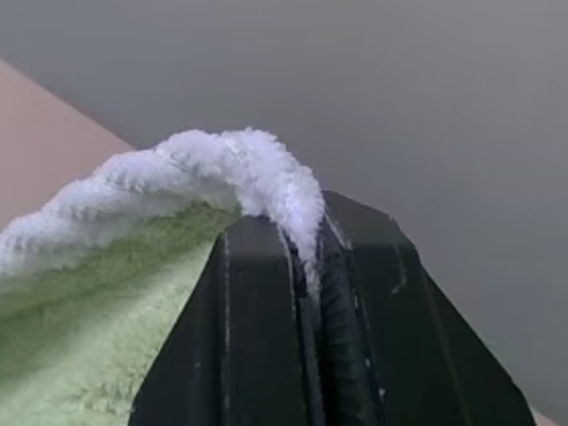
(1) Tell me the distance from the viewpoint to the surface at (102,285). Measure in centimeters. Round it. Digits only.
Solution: 10
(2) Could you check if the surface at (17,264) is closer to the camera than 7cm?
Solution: No.
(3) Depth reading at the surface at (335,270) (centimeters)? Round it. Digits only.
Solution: 8
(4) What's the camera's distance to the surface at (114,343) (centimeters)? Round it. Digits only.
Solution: 10
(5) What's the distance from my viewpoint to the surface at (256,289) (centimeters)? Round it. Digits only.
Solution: 7
